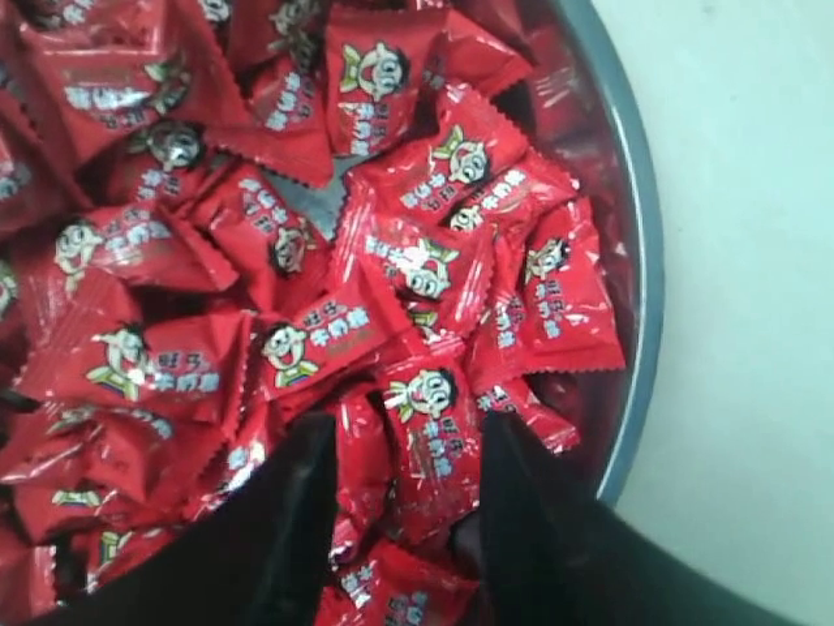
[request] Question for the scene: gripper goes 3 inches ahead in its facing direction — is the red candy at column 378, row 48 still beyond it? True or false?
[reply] False
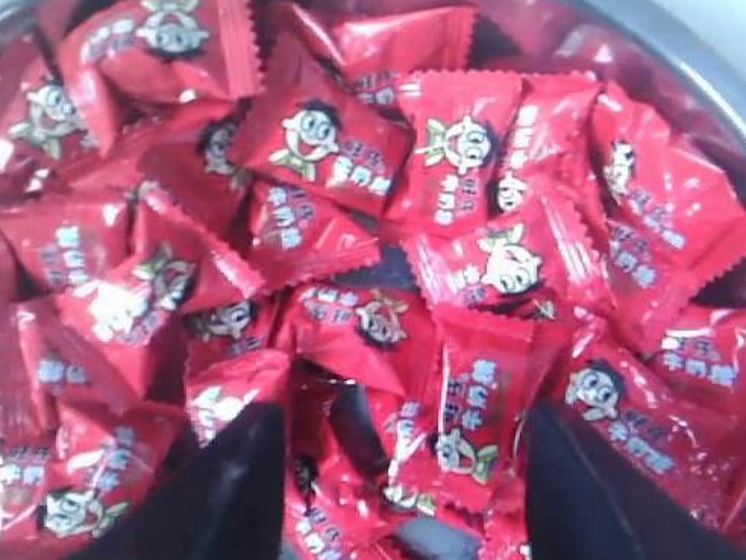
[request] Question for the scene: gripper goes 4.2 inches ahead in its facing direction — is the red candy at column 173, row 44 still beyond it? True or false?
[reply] False
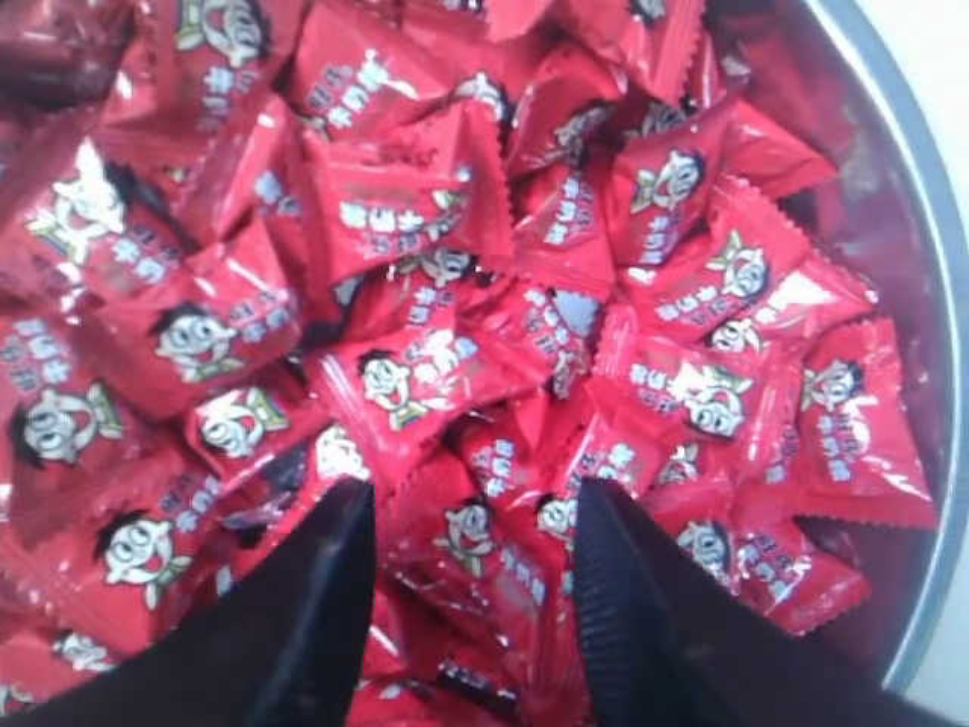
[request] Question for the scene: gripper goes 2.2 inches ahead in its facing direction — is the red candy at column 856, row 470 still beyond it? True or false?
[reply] False
